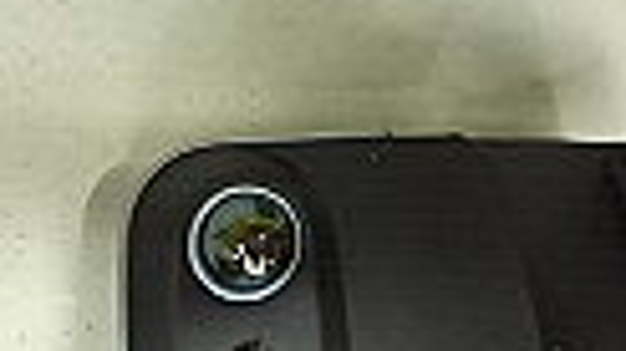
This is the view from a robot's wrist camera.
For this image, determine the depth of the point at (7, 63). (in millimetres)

It's about 464 millimetres away.

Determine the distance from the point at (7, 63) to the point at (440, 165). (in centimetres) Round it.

Somewhere around 43 centimetres.

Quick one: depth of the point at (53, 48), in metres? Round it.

Looks like 0.48 metres.

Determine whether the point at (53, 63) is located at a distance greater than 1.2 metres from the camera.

no

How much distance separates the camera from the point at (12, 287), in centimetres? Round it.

Approximately 44 centimetres.

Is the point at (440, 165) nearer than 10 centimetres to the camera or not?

no

